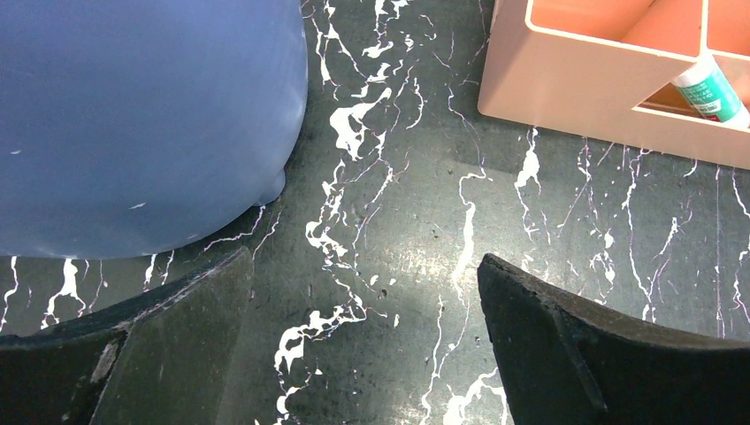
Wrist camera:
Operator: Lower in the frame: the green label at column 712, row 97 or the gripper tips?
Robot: the gripper tips
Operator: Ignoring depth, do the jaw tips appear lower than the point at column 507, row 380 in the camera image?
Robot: no
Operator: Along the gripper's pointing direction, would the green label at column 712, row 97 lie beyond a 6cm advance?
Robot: yes
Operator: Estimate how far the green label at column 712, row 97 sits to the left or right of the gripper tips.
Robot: right: 19.3cm
